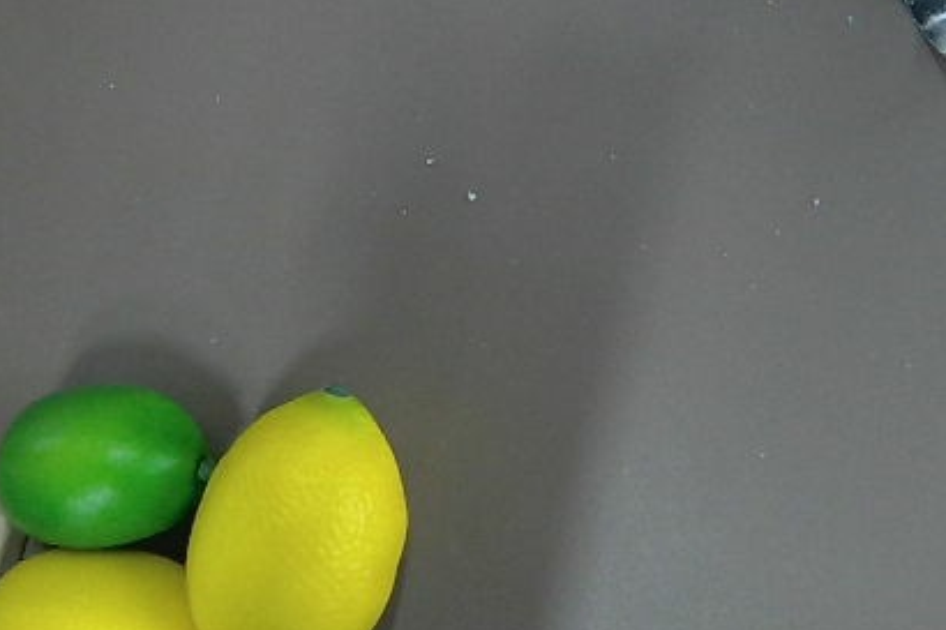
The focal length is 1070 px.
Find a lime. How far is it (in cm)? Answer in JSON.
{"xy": [98, 465], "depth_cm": 34.2}
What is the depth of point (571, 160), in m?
0.37
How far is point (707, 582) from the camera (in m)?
0.36
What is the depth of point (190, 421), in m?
0.37
